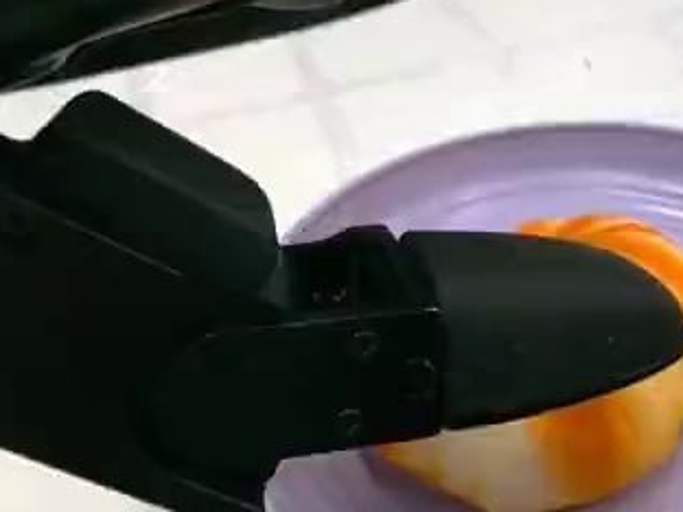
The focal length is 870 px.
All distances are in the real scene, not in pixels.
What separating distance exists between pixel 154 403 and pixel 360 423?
2.8 centimetres

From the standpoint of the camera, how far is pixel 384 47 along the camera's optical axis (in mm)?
469

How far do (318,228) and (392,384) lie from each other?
0.178m

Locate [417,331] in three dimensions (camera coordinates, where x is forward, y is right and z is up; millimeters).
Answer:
(117, 10, -10)

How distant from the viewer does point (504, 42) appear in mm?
450

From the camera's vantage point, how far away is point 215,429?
0.117 m

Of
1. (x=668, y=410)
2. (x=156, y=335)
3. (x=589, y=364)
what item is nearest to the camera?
(x=156, y=335)

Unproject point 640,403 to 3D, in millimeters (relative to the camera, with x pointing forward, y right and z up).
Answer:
(199, 70, -35)

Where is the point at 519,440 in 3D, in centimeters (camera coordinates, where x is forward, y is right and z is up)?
(19.8, 4.1, -4.2)

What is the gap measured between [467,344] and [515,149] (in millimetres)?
209

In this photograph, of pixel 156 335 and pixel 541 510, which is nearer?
pixel 156 335

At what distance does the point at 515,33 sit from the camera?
18.04 inches

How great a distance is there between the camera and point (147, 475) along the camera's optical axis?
11.9cm

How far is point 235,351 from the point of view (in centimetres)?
11.2

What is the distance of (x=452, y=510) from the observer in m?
0.223

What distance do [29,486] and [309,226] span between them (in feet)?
0.369

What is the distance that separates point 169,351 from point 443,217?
0.687ft

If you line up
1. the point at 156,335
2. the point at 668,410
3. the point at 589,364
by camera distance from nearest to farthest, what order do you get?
the point at 156,335, the point at 589,364, the point at 668,410

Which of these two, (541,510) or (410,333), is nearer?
(410,333)

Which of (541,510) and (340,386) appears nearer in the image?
(340,386)

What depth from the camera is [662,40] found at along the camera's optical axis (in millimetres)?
425

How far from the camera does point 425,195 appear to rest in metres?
0.314

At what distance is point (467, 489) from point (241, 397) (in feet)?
0.361
